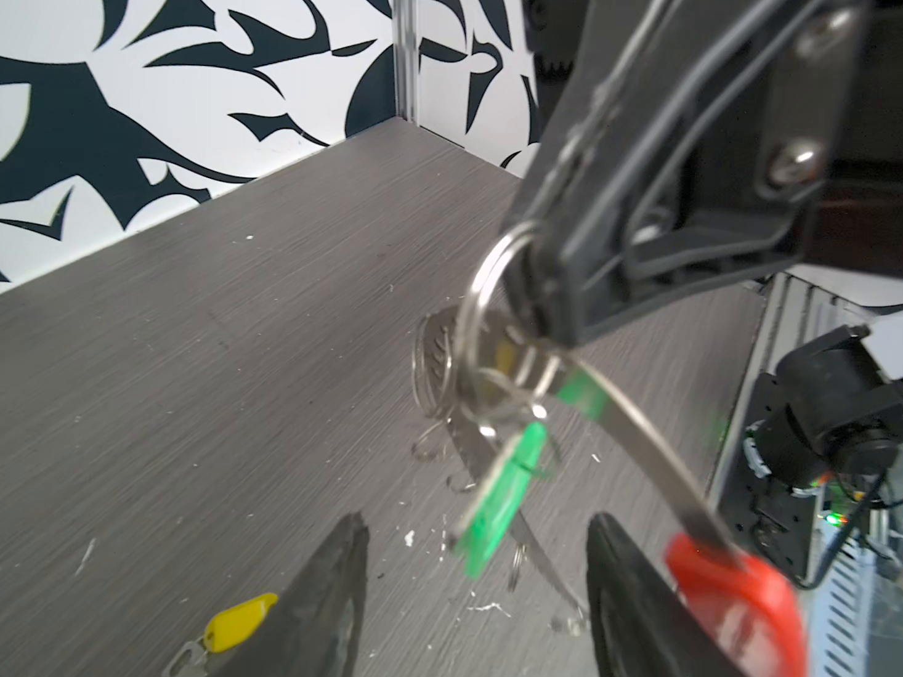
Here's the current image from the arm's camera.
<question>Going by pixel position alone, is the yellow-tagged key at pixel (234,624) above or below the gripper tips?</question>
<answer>below</answer>
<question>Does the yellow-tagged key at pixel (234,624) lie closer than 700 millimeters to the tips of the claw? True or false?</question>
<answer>true</answer>
